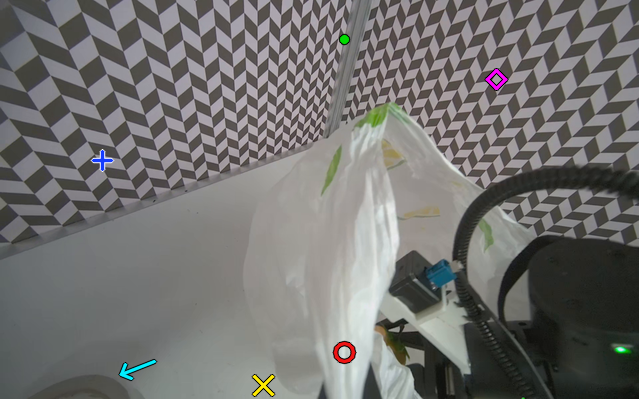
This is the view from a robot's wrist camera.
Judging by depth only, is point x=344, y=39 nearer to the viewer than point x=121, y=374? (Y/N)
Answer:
N
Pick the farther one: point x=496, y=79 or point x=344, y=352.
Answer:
Probably point x=496, y=79.
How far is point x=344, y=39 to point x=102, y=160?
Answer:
It comes to 21.2 in.
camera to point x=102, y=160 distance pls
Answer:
The camera is 12.9 in from point x=102, y=160.
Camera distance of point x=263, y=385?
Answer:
Its depth is about 11.3 in.
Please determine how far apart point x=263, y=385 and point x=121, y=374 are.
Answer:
It comes to 6.3 in.
